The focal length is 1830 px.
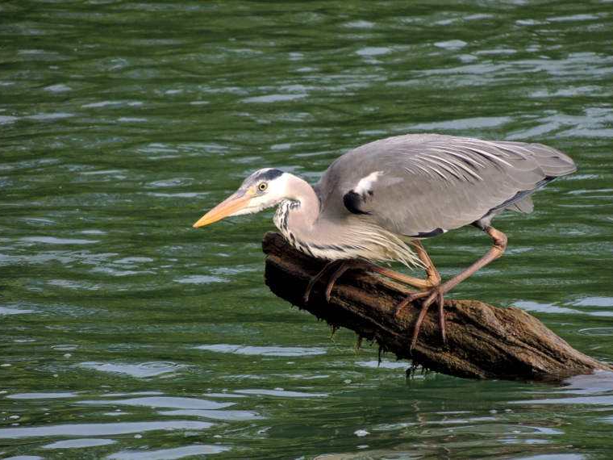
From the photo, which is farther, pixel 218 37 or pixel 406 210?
pixel 218 37

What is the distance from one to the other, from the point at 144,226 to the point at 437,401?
8734 mm

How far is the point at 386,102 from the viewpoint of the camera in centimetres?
2611

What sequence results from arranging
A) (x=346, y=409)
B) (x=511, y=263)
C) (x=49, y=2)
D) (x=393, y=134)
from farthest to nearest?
(x=49, y=2)
(x=393, y=134)
(x=511, y=263)
(x=346, y=409)

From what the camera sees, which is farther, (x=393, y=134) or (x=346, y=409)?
(x=393, y=134)

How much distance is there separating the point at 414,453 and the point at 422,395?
98.5 inches

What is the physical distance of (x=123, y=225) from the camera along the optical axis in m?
20.2

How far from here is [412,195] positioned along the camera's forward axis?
1300 centimetres

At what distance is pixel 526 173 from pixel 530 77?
46.1 ft

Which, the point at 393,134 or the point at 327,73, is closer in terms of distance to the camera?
the point at 393,134

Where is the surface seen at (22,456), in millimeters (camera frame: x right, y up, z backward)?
(-1591, -1266, -10254)

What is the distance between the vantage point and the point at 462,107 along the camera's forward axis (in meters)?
25.6

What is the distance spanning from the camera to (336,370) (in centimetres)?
1371

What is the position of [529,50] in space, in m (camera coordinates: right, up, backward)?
(3.59, 2.89, -29.53)

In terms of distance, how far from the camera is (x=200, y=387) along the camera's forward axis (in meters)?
13.0

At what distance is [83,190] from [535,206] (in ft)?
17.8

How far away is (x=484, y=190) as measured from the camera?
44.5 feet

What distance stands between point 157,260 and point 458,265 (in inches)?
125

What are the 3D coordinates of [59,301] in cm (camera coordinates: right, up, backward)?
(-226, -65, -1676)

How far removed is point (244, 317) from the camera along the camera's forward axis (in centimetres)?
1622

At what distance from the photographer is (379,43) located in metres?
30.8

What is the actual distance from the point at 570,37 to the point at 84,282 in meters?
14.6

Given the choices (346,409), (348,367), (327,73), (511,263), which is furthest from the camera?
(327,73)
